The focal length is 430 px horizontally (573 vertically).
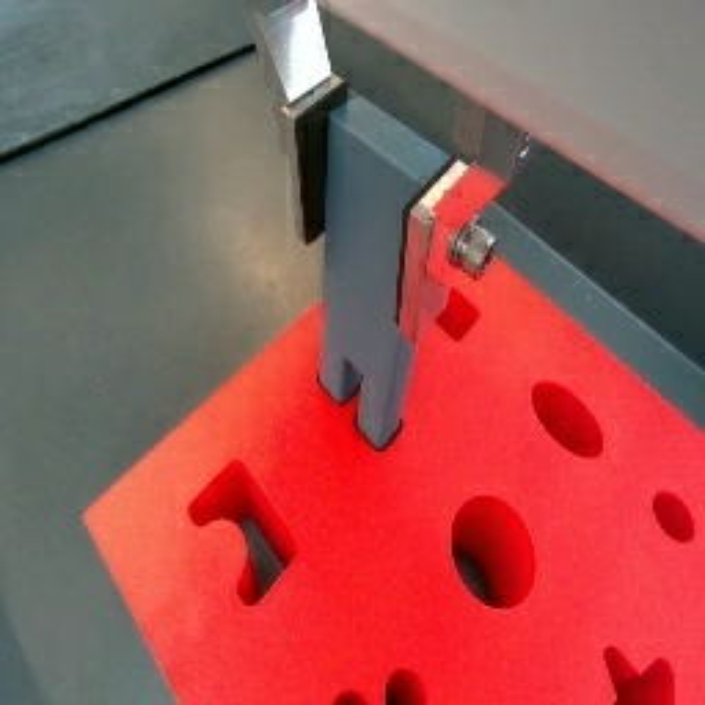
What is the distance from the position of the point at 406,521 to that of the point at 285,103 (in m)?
0.126

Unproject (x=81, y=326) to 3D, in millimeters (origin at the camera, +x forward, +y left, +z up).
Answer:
(267, 165, 12)

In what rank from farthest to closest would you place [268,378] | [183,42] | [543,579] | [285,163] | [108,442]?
[183,42]
[285,163]
[108,442]
[268,378]
[543,579]

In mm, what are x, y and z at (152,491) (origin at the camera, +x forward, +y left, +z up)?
(173, 78, -42)

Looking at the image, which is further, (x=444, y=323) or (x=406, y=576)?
(x=444, y=323)

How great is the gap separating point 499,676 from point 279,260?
231 mm

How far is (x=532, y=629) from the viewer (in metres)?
0.162

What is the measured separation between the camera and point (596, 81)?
0.064 metres

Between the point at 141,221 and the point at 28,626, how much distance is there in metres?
0.206

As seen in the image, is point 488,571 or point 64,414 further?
point 64,414

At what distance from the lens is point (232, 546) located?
0.165 meters

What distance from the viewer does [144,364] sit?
10.17 inches

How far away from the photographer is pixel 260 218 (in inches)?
12.88

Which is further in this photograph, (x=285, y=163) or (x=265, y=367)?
(x=285, y=163)

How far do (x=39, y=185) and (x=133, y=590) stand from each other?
27.8 centimetres

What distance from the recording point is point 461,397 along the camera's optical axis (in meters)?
0.207

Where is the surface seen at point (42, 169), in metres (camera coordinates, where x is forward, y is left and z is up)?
(0.332, 0.235, 0.107)

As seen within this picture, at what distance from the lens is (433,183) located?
0.115 metres

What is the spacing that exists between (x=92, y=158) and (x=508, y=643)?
0.378 metres

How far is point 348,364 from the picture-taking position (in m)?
0.184

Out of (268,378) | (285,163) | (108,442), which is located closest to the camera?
(268,378)

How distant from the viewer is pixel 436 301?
13.1 centimetres

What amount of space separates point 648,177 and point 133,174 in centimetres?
35.7
